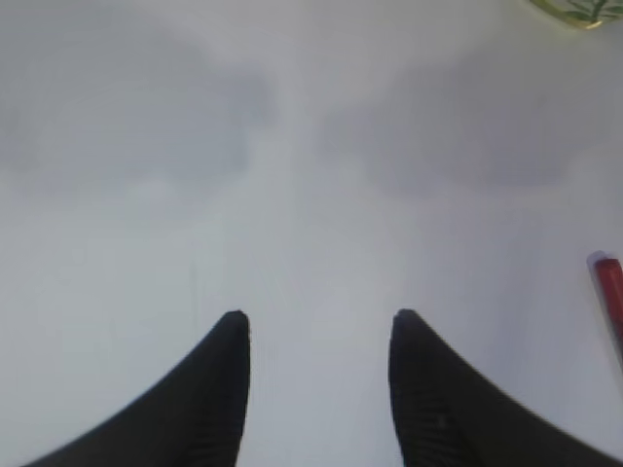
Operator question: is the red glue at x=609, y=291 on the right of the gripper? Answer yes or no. yes
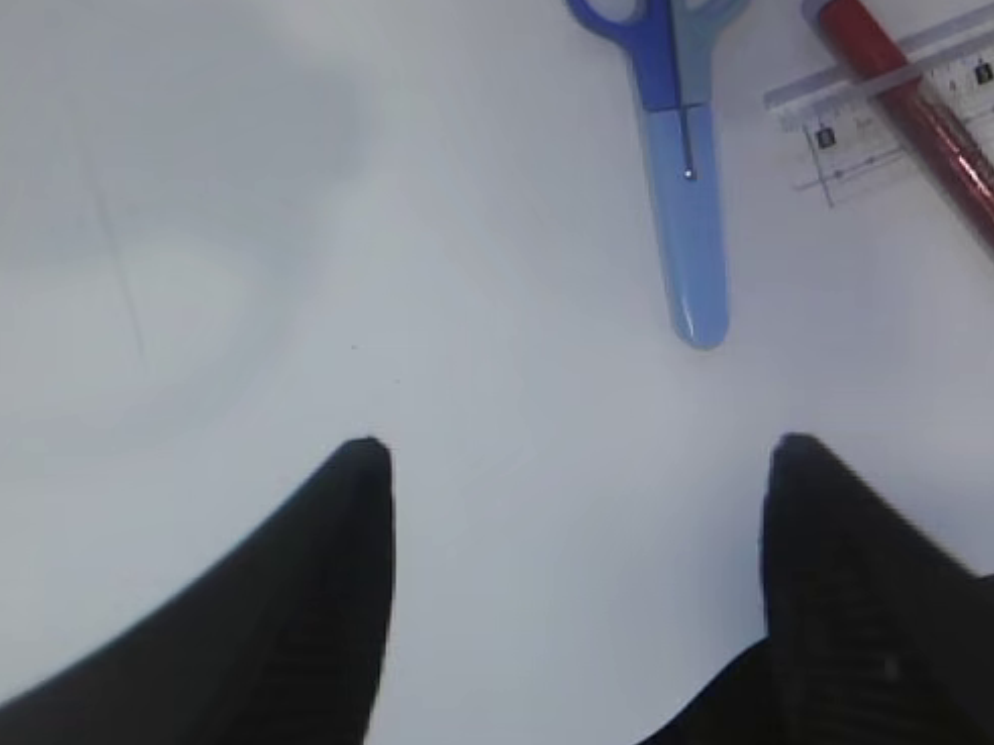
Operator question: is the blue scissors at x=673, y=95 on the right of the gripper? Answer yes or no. yes
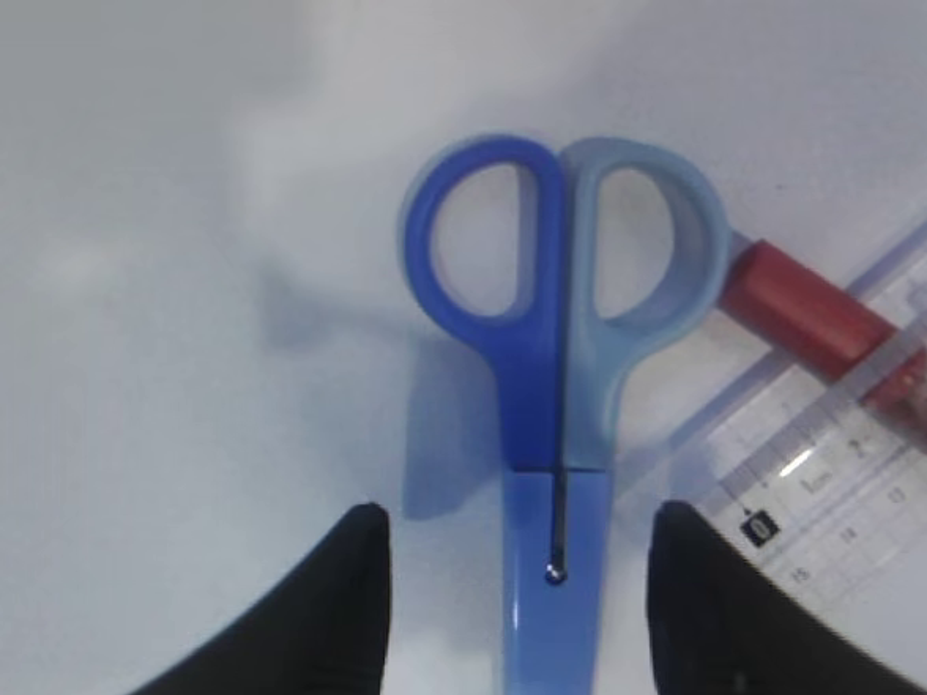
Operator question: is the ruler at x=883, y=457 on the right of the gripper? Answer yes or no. yes
